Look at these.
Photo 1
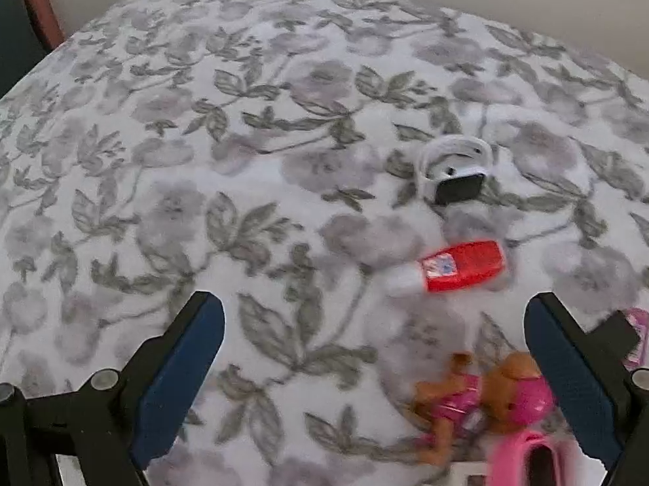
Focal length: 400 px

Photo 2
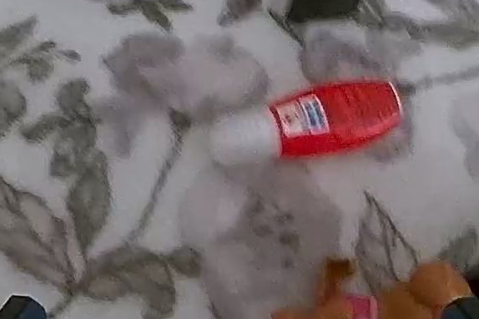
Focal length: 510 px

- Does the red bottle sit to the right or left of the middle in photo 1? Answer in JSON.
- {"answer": "right"}
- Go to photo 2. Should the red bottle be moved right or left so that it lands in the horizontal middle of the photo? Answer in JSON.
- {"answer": "left"}
